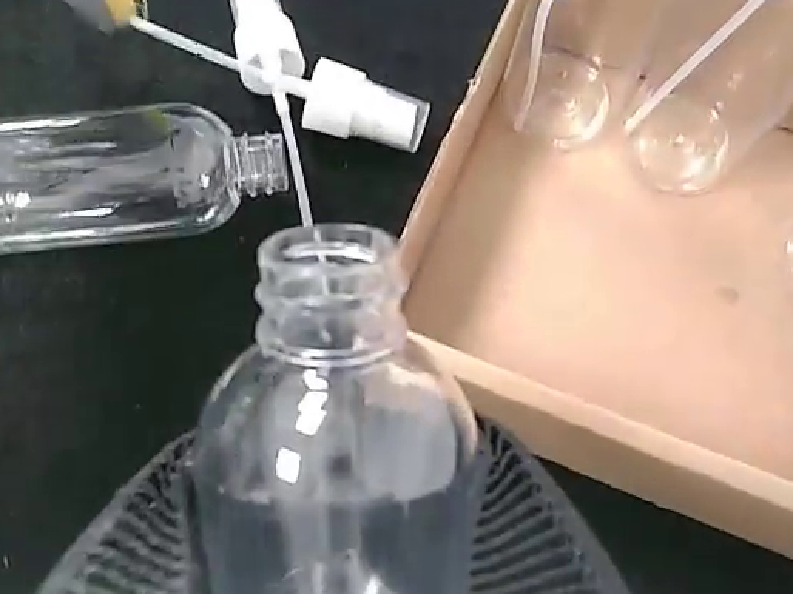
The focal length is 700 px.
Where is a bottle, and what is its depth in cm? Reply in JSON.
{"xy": [156, 170], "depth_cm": 20.9}
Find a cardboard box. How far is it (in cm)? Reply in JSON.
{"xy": [625, 321], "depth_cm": 22.9}
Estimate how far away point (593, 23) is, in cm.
23.7
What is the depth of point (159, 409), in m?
0.224
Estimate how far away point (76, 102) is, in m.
0.255
